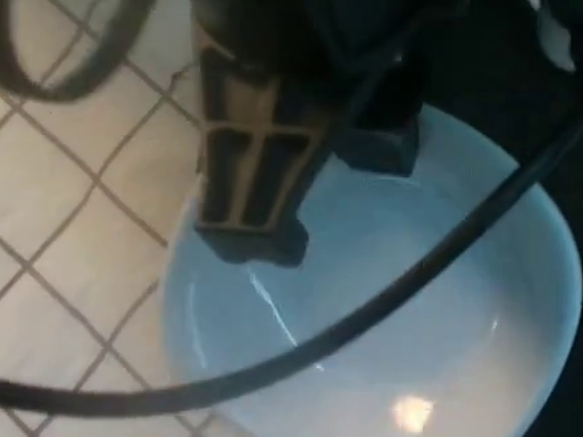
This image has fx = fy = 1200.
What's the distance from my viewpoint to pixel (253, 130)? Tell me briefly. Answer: Close to 28.8 centimeters.
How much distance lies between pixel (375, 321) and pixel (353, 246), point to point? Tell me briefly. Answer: Around 3.1 centimeters.
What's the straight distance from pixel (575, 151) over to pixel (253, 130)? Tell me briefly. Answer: Just about 15.3 centimeters.
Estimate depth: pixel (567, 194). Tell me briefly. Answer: 39.8 centimeters or so.
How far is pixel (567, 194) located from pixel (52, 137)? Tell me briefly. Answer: About 19.6 centimeters.
